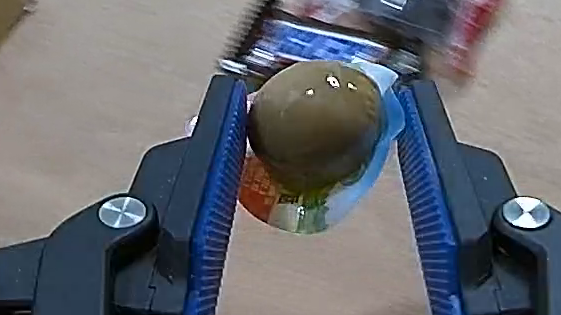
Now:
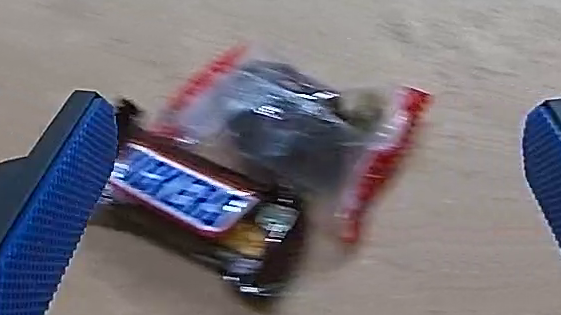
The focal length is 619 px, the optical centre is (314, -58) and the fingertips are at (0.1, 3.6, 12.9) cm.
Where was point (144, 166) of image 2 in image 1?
[294, 36]
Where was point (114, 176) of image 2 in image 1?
[267, 46]
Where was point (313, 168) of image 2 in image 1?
[428, 18]
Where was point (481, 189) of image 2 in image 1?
[559, 30]
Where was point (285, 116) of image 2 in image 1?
out of view
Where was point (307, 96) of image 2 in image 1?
out of view
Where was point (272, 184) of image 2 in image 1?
[396, 36]
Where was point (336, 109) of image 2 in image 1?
out of view
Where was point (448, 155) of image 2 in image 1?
[530, 6]
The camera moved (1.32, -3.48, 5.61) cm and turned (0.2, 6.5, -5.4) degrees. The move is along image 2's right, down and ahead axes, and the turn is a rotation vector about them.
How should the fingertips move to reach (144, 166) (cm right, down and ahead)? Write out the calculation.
In image 1: (294, 36)
Lens distortion: too large to triangulate
Depth by eye: about 17.8 cm
Right of the camera: about -5.3 cm
Down from the camera: about 7.0 cm
Offset = (right, down, depth) - fingertips = (-5.3, 7.0, 17.8) - (0.1, 3.6, 12.9) = (-5.4, 3.4, 4.9) cm
Between the fingers? no
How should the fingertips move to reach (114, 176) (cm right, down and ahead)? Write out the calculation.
In image 1: (267, 46)
Lens distortion: too large to triangulate
Depth by eye: about 17.5 cm
Right of the camera: about -6.2 cm
Down from the camera: about 7.3 cm
Offset = (right, down, depth) - fingertips = (-6.2, 7.3, 17.5) - (0.1, 3.6, 12.9) = (-6.3, 3.7, 4.6) cm
Between the fingers? no
